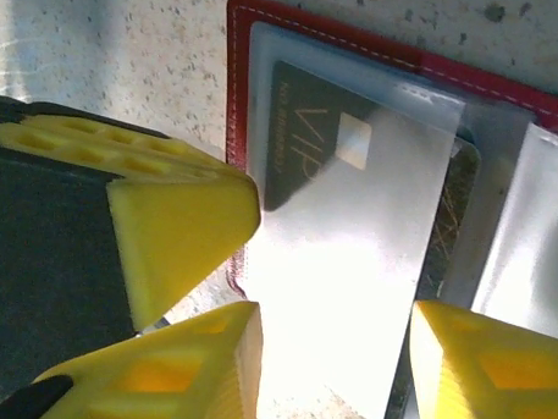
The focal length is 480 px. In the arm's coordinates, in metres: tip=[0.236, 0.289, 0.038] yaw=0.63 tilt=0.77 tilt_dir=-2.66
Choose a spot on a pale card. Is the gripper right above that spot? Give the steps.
Pale card: at (352, 265)
Spot straight below the gripper: (402, 276)
Error right in the image ≈ -0.016 m
Error up in the image ≈ -0.005 m (measured parallel to the ground, though from here the point appears above the landing spot)
Image right, in the arm's axes = (cos(yaw), sin(yaw)) = (cos(0.63), sin(0.63)) = (0.808, 0.589)
Image up, in the arm's axes = (-sin(yaw), cos(yaw)) = (-0.589, 0.808)
Move = error right * image right + error up * image up = -0.016 * (0.808, 0.589) + (-0.005) * (-0.589, 0.808) = (-0.010, -0.013) m
Target = tip + move = (0.236, 0.289) + (-0.010, -0.013) = (0.226, 0.276) m
Distance to move = sqrt((-0.010)^2 + (-0.013)^2) = 0.016 m
Lined up (within 0.02 m)? 0.016 < 0.02, so yes
